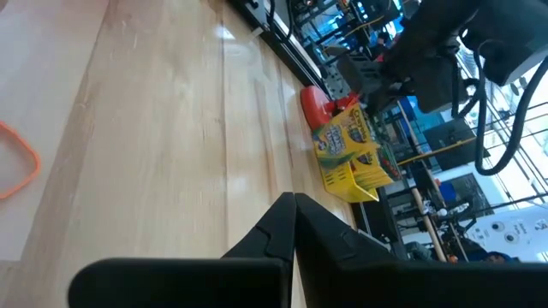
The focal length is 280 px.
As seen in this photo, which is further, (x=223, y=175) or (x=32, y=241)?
(x=223, y=175)

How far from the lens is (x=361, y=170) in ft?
1.55

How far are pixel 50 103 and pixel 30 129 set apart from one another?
0.02 meters

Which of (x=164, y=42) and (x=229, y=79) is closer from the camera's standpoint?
(x=164, y=42)

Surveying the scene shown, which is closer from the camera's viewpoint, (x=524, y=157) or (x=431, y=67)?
(x=431, y=67)

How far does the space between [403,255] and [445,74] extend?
2560 mm

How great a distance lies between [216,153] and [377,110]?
0.891 ft

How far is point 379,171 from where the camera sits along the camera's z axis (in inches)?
18.67

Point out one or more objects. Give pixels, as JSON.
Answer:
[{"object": "orange band", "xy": [18, 162]}]

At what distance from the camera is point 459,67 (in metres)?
0.32

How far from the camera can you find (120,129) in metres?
0.19

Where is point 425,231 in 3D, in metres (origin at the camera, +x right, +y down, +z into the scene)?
(1.716, 0.844, 3.089)

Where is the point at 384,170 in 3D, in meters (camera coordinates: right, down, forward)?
(0.196, 0.025, 0.482)

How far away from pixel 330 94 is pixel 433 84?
0.41m

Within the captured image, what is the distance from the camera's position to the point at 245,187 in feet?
0.96

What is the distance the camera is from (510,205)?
3200 mm

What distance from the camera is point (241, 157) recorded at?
306 millimetres

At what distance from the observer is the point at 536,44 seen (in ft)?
0.79
